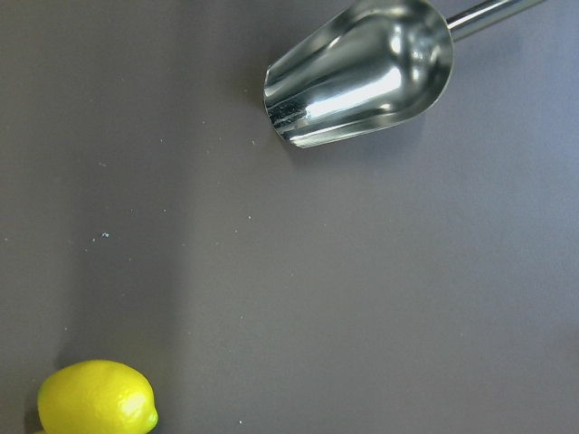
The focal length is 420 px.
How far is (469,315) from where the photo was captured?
1.228 feet

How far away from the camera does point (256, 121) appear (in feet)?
1.142

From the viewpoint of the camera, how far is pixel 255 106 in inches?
13.66

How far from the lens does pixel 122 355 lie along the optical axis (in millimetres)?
353

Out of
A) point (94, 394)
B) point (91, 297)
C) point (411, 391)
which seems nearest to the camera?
point (94, 394)

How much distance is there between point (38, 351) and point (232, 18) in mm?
319

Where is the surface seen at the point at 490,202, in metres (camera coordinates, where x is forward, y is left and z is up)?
(0.368, -0.176, 0.011)

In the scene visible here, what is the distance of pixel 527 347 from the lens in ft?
1.249

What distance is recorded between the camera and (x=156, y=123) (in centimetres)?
34.2

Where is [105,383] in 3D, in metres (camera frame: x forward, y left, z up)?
(0.309, 0.137, -0.125)

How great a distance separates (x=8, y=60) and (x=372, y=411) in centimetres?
42.3

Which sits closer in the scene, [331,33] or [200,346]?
[331,33]

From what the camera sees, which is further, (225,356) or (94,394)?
(225,356)

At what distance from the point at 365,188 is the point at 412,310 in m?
0.116

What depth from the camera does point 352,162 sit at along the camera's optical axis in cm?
35.7

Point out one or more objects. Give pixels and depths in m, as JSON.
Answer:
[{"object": "metal scoop", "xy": [356, 71], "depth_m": 0.328}]

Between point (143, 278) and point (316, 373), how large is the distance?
17.0 cm

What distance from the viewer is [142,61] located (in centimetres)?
33.7
